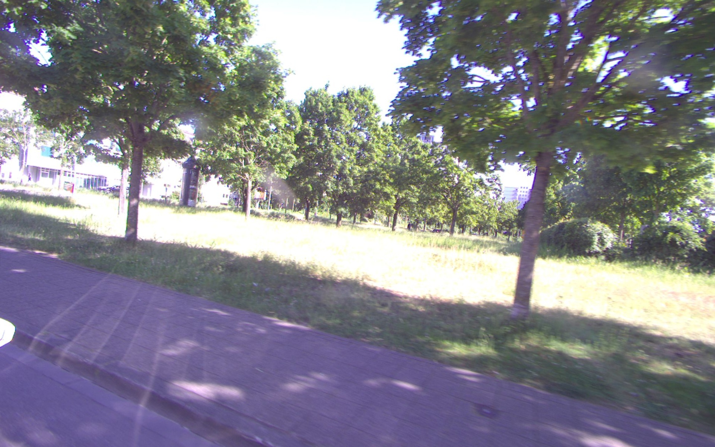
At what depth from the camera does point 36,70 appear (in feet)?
20.1

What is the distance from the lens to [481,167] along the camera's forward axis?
24.0ft

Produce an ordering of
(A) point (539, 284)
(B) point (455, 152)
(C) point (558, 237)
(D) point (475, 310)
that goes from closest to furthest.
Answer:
(B) point (455, 152), (D) point (475, 310), (A) point (539, 284), (C) point (558, 237)

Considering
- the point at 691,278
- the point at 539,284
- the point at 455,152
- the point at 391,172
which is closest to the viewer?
the point at 455,152

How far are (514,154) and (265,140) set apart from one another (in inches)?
859

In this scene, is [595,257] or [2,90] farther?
[595,257]

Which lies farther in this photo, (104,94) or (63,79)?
(104,94)

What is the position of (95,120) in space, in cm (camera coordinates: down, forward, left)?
(-213, 721, 517)

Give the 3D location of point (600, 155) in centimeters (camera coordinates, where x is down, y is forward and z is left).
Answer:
(-88, 431, -282)

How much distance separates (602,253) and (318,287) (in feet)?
54.8

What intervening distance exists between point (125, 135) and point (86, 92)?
5.39 feet

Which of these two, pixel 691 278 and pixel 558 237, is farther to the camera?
pixel 558 237

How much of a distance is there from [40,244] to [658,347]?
11363 millimetres

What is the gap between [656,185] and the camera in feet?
60.0

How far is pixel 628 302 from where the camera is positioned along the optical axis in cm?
877

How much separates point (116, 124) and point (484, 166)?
776 centimetres

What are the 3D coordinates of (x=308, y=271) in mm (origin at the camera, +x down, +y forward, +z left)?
(792, 7967, 1108)

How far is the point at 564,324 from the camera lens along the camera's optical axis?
5.95 metres

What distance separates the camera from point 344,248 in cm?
1541

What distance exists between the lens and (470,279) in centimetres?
1057

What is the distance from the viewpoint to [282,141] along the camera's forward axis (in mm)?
25221

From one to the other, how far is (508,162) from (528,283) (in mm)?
1688

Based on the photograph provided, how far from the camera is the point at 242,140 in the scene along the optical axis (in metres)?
25.5
